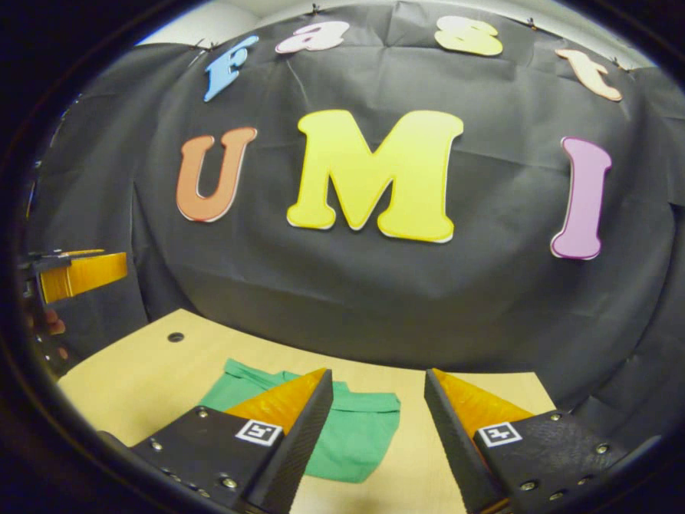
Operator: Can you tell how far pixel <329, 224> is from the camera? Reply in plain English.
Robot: 49.4 centimeters or so.
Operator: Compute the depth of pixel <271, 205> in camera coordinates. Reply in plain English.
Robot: Close to 52.7 centimeters.
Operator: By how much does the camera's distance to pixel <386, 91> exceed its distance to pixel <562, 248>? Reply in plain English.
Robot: About 6.2 centimeters further away.
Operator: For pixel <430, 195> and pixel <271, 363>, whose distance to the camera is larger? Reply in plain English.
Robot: Pixel <271, 363> sits farther back.
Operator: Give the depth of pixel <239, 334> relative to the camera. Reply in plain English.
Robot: About 61.8 centimeters from the camera.
